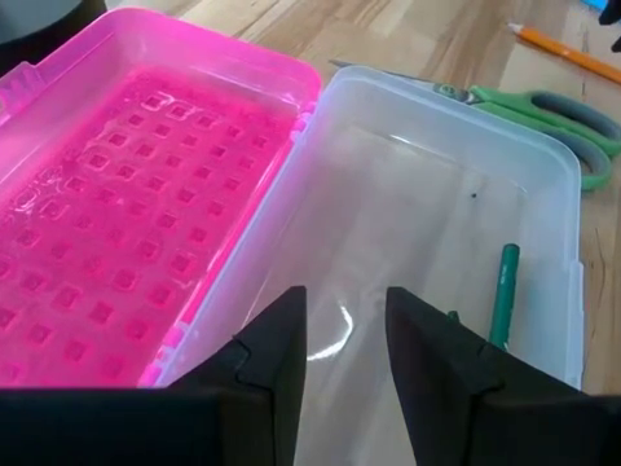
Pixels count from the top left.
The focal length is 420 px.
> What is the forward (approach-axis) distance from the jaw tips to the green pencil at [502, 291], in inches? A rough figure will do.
Approximately 3 inches
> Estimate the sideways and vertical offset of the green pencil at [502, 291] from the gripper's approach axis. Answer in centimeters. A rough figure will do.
Right: 8 centimeters; down: 4 centimeters
